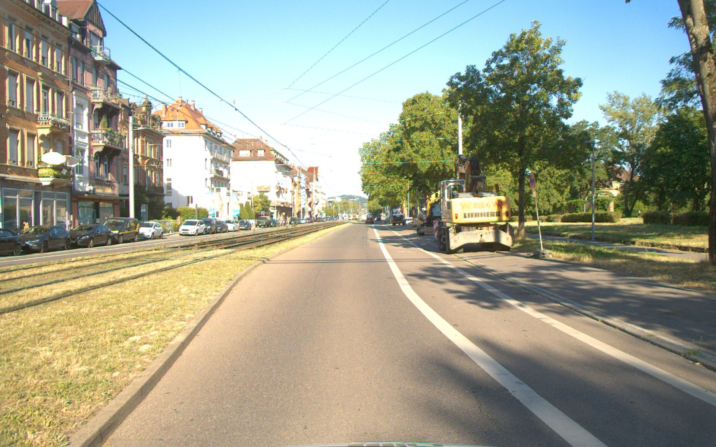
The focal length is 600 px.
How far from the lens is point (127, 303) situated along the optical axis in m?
10.0

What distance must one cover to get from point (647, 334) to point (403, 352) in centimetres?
366

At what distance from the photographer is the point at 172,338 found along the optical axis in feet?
23.4

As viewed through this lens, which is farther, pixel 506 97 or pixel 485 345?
pixel 506 97

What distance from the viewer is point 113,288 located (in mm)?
12351

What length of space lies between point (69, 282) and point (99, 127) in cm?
4286

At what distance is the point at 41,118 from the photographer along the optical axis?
42651 millimetres

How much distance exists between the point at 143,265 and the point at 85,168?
35590mm

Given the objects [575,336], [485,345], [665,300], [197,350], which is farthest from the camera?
[665,300]

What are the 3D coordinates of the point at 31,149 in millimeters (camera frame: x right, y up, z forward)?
(-23091, 4687, 41864)

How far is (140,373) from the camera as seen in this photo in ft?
18.3

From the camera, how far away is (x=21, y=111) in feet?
132

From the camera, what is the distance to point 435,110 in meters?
57.8

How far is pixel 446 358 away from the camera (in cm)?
673

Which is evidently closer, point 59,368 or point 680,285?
point 59,368

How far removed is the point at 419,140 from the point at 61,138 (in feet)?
101

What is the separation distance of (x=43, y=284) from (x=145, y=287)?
2936 mm

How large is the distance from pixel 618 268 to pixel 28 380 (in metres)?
15.0

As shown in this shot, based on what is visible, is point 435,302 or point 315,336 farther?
point 435,302

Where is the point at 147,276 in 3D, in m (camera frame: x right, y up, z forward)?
(-5.34, -1.33, 14.83)

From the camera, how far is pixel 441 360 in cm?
664

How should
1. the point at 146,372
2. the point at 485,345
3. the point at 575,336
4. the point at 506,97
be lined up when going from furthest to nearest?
1. the point at 506,97
2. the point at 575,336
3. the point at 485,345
4. the point at 146,372

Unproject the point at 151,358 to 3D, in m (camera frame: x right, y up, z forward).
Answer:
(-2.16, -1.35, 6.13)
